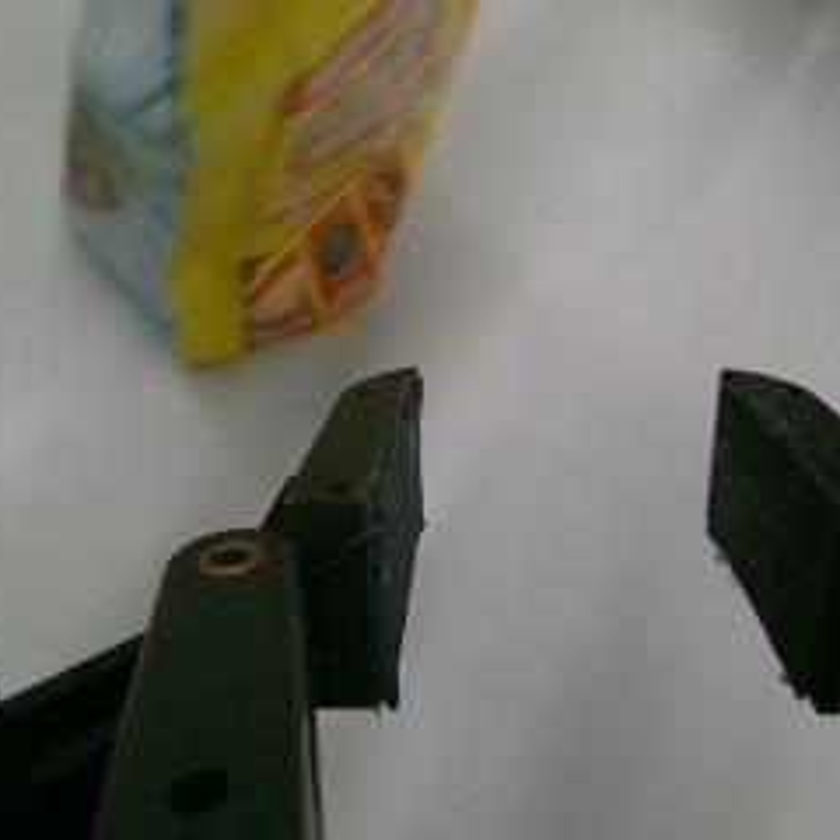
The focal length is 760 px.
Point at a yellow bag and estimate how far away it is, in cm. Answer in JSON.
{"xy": [253, 103], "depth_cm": 9.8}
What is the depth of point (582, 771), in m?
0.162
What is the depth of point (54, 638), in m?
0.139
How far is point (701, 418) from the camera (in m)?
0.208
